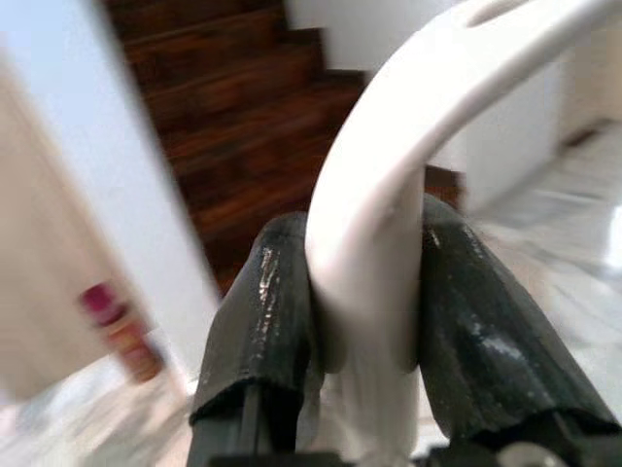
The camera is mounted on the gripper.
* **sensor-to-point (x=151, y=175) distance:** 79.4 cm
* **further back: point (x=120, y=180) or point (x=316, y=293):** Point (x=120, y=180)
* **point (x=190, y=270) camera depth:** 86.7 cm
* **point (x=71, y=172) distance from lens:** 74.9 cm
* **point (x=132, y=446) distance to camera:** 101.6 cm
